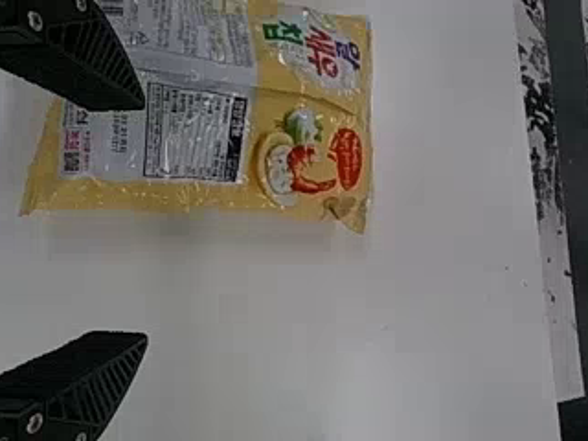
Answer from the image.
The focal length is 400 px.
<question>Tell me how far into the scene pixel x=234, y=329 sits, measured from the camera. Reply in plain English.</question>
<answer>About 0.297m from the camera.</answer>
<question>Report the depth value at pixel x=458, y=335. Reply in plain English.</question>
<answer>Roughly 0.394m.</answer>
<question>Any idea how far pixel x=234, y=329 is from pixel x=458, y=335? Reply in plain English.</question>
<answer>~0.231m</answer>
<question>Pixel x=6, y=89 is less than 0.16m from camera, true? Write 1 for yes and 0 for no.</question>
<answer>0</answer>
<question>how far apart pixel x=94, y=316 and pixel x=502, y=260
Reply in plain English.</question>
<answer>Close to 0.401m.</answer>
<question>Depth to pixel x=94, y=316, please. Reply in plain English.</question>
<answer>The camera is 0.257m from pixel x=94, y=316.</answer>
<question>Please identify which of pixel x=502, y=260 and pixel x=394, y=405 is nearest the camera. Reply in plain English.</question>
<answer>Pixel x=394, y=405 is closest.</answer>
